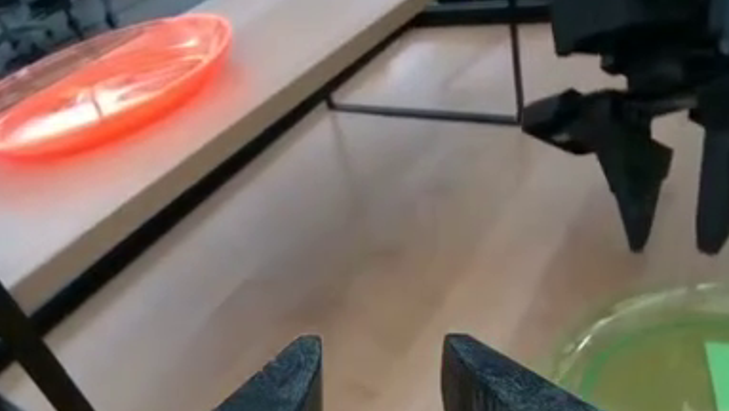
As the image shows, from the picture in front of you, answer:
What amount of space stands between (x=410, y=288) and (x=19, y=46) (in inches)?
145.25

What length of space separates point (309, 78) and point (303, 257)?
0.522ft

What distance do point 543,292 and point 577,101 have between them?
0.352 ft

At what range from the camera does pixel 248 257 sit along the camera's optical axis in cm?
44.9

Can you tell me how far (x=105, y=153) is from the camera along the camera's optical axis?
0.276m

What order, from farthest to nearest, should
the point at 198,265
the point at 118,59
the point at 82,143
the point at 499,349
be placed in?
1. the point at 198,265
2. the point at 118,59
3. the point at 499,349
4. the point at 82,143

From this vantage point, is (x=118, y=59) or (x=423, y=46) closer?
(x=118, y=59)

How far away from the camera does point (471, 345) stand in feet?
0.318

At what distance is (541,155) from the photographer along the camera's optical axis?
0.477 m

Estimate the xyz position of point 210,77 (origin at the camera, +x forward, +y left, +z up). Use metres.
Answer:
(0.317, 0.079, 0.065)

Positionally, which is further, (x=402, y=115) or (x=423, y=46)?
(x=423, y=46)

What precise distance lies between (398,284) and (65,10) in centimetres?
387.9

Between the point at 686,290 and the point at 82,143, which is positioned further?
the point at 686,290

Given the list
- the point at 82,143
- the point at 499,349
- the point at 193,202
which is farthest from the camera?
the point at 193,202

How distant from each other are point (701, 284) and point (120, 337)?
35.4 centimetres

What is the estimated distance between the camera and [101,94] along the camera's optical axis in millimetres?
343

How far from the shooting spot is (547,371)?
307 mm

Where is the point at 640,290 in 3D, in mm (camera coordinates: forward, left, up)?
(340, -149, -46)

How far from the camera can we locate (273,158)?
0.575 metres

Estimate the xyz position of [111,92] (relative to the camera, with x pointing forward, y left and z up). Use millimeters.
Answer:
(343, 142, 63)

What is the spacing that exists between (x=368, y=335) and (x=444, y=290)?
55 millimetres

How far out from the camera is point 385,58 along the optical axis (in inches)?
28.11

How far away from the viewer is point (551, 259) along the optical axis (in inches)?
14.80
